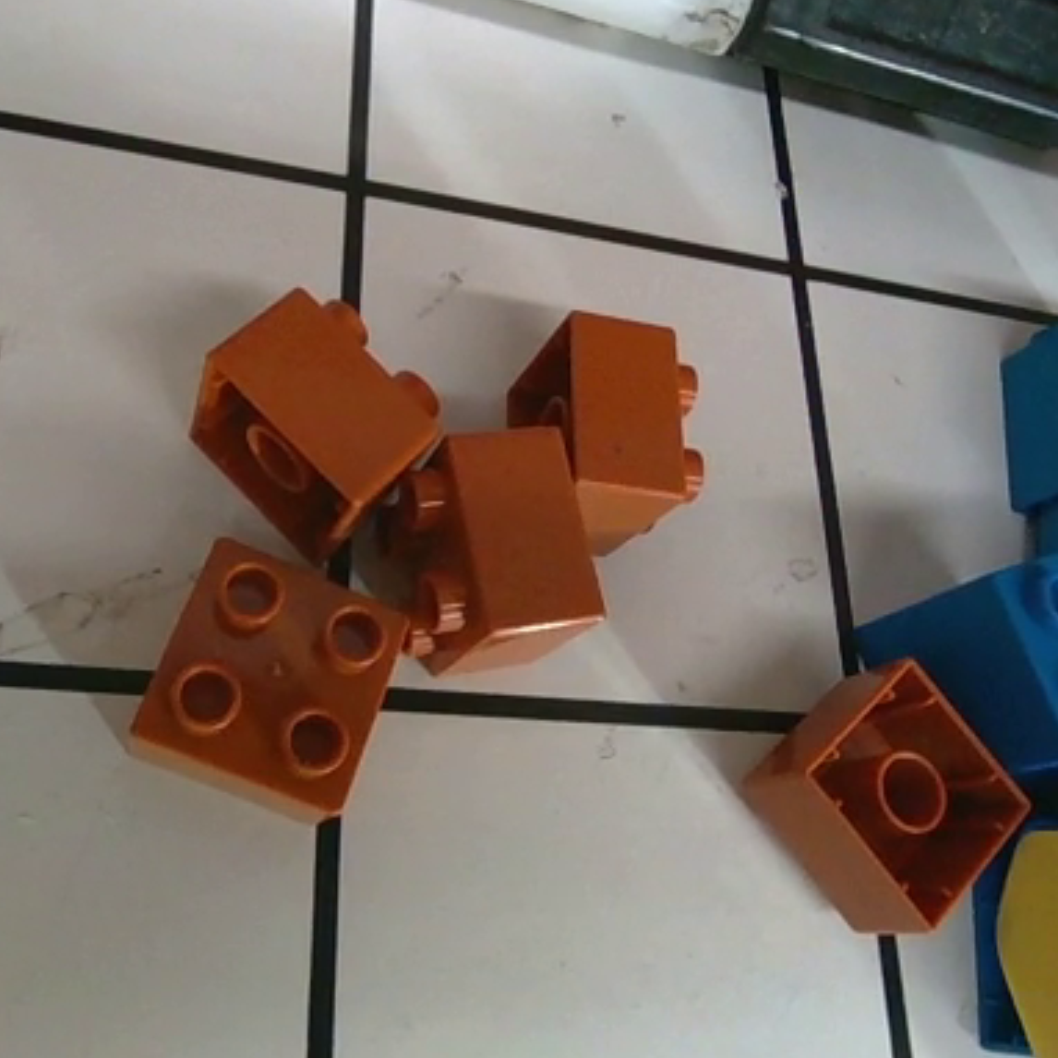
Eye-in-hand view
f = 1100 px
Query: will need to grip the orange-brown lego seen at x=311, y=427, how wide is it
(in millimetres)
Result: around 33 millimetres
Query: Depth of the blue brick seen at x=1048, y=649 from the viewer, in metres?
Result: around 0.175 metres
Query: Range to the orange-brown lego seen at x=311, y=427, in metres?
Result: around 0.159 metres
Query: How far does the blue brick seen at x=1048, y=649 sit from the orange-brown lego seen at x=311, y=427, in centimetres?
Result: around 12.2 centimetres
